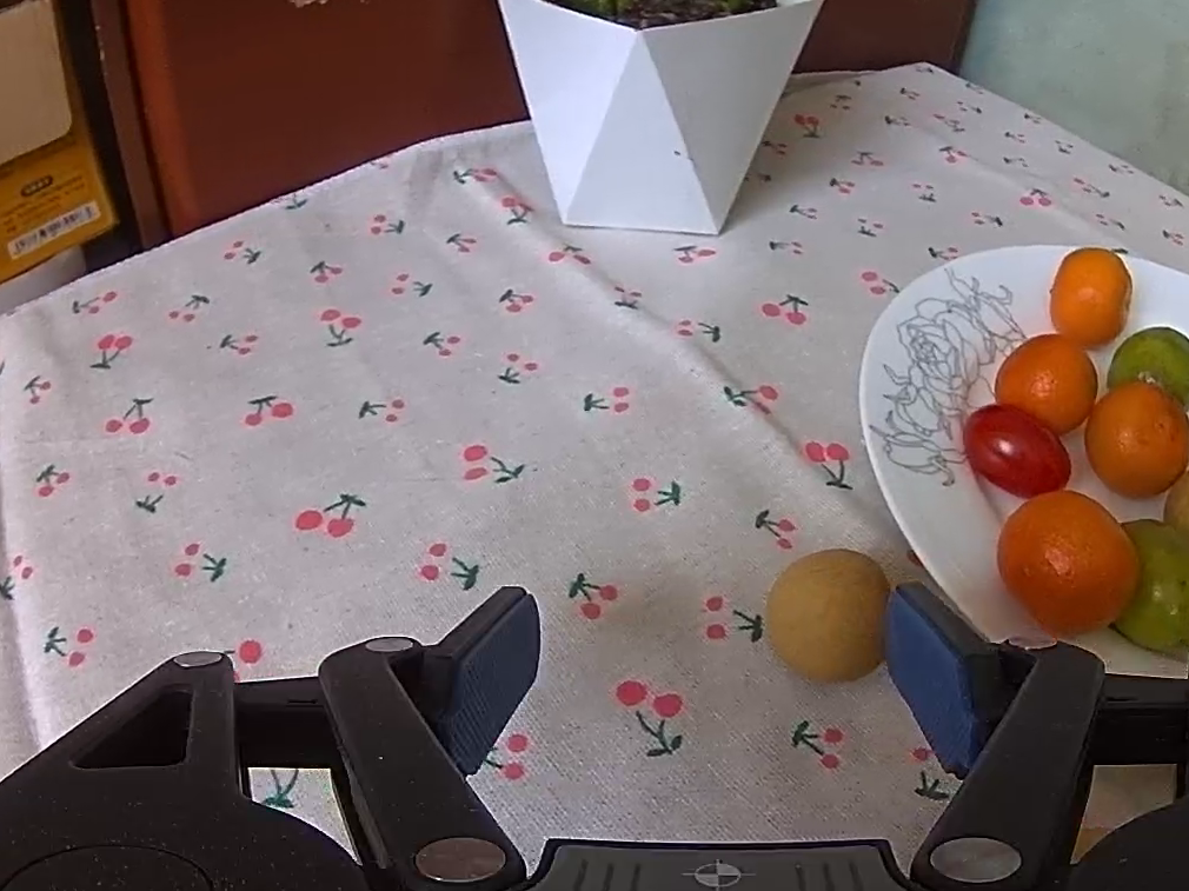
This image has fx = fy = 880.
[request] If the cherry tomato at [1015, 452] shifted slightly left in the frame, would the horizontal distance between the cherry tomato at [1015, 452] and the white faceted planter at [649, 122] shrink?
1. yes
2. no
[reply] 1
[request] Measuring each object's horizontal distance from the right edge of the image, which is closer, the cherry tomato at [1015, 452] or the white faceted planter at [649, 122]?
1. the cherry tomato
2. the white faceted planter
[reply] 1
